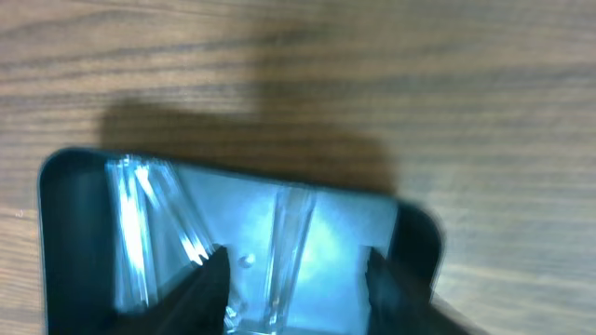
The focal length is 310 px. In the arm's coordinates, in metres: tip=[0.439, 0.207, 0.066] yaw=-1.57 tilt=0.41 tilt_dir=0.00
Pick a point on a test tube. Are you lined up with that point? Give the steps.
Test tube: at (286, 228)
Spot straight below the gripper: (309, 195)
Gap right in the picture ≈ -0.014 m
Gap up in the picture ≈ -0.021 m
Picture right, in the arm's axes = (cos(yaw), sin(yaw)) = (cos(-1.57), sin(-1.57)) = (0.001, -1.000)
Picture up, in the arm's axes = (-sin(yaw), cos(yaw)) = (1.000, 0.001)
Move = gap right · picture right + gap up · picture up = -0.014 · (0.001, -1.000) + (-0.021) · (1.000, 0.001) = (-0.021, 0.014) m
Target = tip + move = (0.439, 0.207) + (-0.021, 0.014) = (0.418, 0.221) m
Distance to move = √((-0.021)² + 0.014²) = 0.025 m
Lined up (within 0.02 m)? 0.025 ≥ 0.02, so no
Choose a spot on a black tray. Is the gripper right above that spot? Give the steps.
Black tray: at (56, 194)
Spot straight below the gripper: (309, 195)
Gap right in the picture ≈ -0.122 m
Gap up in the picture ≈ 0.009 m
Picture right, in the arm's axes = (cos(yaw), sin(yaw)) = (cos(-1.57), sin(-1.57)) = (0.001, -1.000)
Picture up, in the arm's axes = (-sin(yaw), cos(yaw)) = (1.000, 0.001)
Move = gap right · picture right + gap up · picture up = -0.122 · (0.001, -1.000) + 0.009 · (1.000, 0.001) = (0.009, 0.122) m
Target = tip + move = (0.439, 0.207) + (0.009, 0.122) = (0.448, 0.329) m
Distance to move = √(0.009² + 0.122²) = 0.122 m
Lined up (within 0.02 m)? 0.122 ≥ 0.02, so no
